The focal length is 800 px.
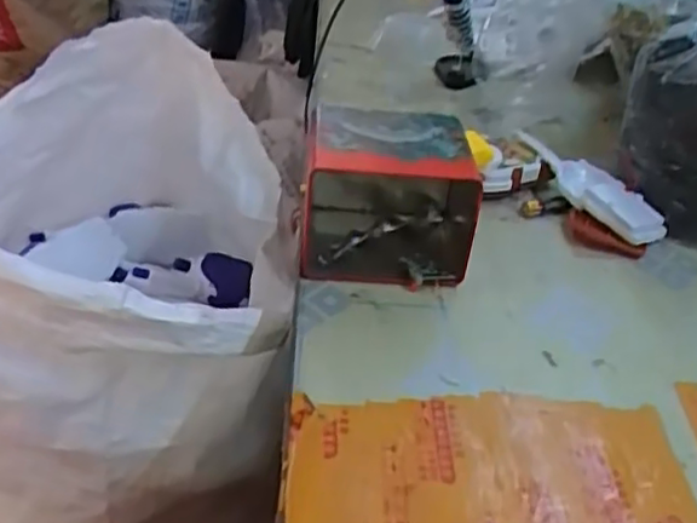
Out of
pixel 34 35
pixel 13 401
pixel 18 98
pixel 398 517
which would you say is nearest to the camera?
pixel 398 517

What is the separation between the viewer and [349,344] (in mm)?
547

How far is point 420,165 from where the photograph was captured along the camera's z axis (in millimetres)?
538

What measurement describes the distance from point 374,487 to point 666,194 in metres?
0.404

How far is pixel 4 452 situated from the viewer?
633 mm

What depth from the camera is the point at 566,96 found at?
0.894 metres

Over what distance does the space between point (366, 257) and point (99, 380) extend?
21.3 centimetres

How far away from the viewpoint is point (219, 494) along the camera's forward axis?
0.695 m

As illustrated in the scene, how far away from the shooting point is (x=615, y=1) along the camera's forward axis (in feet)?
2.580

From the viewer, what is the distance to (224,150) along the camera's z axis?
0.751 m

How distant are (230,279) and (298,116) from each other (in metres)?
1.127

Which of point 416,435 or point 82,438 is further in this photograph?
point 82,438

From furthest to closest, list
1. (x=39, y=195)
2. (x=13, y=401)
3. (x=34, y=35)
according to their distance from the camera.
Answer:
(x=34, y=35)
(x=39, y=195)
(x=13, y=401)

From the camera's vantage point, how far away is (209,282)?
80.6cm

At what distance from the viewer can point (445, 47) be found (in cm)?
101.2

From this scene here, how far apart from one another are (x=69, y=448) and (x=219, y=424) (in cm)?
10.8

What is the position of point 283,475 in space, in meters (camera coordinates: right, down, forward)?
(-0.034, 0.113, 0.426)

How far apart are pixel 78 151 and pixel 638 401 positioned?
1.795 ft

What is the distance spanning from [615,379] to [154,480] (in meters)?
0.354

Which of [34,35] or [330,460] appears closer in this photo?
[330,460]

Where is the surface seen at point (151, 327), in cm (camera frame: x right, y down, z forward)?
(-13.3, 4.5, 55.6)

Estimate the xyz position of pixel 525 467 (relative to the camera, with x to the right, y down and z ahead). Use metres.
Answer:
(0.102, 0.119, 0.454)

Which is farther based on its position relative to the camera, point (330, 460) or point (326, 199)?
point (326, 199)
